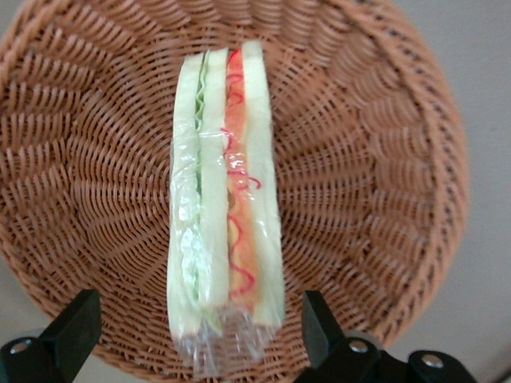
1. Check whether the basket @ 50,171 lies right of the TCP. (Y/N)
N
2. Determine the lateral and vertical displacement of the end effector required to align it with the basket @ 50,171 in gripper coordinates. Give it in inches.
left by 4.6 inches and up by 1.9 inches
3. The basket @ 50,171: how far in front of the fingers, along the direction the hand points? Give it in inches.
3.7 inches
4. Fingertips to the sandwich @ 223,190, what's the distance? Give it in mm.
53 millimetres
